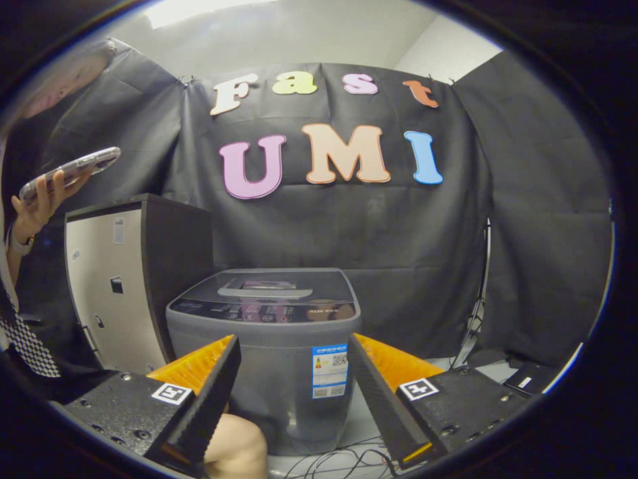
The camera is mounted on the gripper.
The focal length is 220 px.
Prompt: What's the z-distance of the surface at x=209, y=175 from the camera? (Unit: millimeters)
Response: Roughly 850 millimeters.

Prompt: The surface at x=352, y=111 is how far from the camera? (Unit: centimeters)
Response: Somewhere near 81.3 centimeters.

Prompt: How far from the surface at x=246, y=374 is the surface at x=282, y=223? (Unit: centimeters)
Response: Roughly 65.0 centimeters in a straight line.

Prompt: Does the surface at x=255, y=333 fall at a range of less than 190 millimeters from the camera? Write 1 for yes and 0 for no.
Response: 0

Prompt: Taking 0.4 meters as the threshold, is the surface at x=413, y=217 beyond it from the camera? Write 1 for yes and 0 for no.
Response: 1

